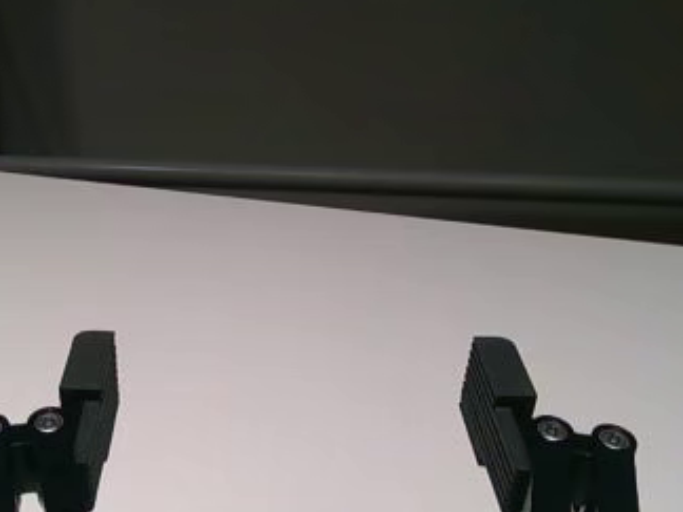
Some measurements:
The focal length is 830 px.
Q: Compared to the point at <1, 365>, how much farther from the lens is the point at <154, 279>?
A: 64 mm
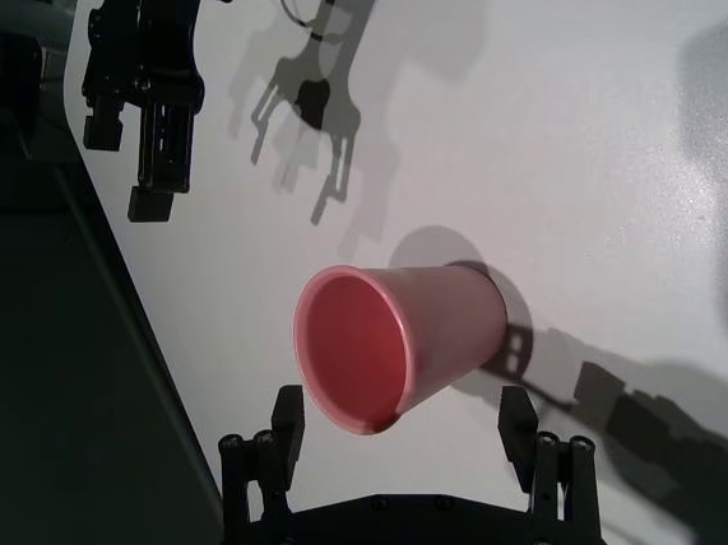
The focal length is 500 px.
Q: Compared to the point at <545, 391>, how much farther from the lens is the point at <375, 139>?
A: 60 mm
